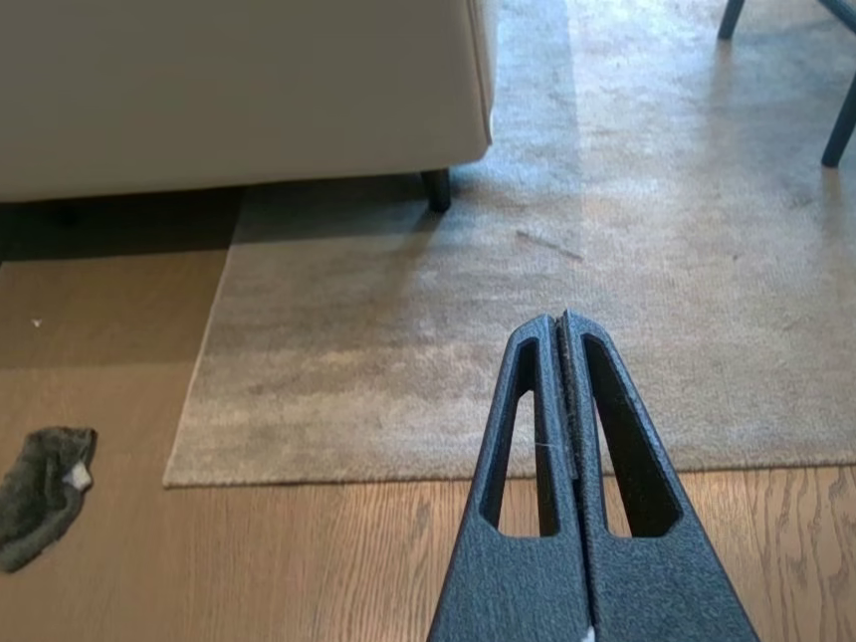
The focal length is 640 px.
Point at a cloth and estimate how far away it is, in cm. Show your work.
Pixel: (40, 496)
Endpoints: (2, 476), (77, 516)
Span in the image = sqrt((77 - 2)^2 + (516 - 476)^2) = 85 px
Actual span: about 10.8 cm
Distance from the camera = focal length * actual span / span in the image = 640 * 10.8 / 85 = 81.3 cm
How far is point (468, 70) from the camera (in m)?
0.75
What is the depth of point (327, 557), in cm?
75.9
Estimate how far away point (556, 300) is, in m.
0.89
